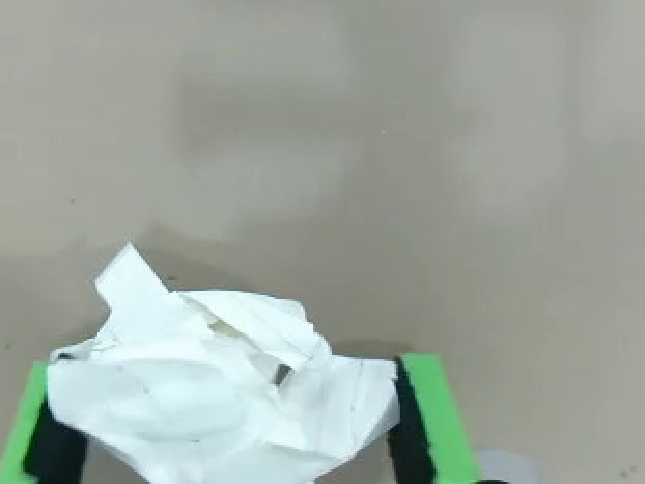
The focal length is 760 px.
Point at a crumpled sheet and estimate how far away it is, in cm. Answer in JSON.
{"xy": [198, 401], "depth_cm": 12.1}
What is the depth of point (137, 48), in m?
0.146
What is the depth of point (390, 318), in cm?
14.7
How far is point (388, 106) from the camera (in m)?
0.142
